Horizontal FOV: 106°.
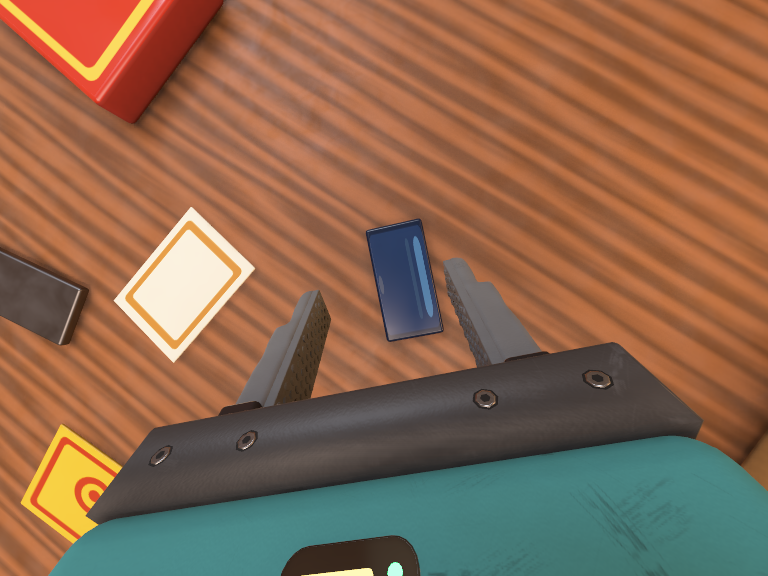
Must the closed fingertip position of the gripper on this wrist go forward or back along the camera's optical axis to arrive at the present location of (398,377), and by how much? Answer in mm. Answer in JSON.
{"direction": "forward", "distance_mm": 221}

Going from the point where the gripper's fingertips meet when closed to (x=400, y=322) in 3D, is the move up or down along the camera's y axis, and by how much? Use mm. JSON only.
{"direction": "down", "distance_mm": 42}

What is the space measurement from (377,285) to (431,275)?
6.9cm

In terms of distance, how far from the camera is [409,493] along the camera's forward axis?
0.146 ft

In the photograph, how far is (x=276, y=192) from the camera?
1.292 feet

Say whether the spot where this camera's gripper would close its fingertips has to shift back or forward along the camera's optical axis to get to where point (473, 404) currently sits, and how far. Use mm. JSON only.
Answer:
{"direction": "back", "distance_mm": 97}

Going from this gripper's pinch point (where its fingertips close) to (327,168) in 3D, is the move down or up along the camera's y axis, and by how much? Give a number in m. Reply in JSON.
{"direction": "up", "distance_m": 0.161}

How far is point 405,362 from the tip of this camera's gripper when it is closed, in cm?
24.1

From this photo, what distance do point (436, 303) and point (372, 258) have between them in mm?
99

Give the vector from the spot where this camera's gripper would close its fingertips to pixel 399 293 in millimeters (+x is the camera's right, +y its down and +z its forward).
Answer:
(20, 5, 213)

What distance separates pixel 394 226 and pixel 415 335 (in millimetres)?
140

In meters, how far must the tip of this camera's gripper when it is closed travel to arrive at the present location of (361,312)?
0.231

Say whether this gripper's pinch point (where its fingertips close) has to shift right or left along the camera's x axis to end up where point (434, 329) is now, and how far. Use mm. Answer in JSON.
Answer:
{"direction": "right", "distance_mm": 63}

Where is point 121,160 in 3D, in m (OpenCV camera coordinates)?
(-0.382, -0.186, 0.421)

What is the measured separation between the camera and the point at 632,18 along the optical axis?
34.6 centimetres

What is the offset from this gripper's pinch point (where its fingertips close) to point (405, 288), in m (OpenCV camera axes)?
(0.027, -0.001, 0.212)

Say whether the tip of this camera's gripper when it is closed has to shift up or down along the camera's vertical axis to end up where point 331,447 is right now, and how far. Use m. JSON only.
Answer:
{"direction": "down", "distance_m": 0.029}

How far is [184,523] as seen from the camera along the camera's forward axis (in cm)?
4.9

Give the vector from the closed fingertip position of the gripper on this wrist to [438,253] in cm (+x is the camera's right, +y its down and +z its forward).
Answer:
(7.0, -4.6, 21.6)

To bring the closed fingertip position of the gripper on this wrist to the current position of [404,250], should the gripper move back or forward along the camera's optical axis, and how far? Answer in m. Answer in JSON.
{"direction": "forward", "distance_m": 0.212}
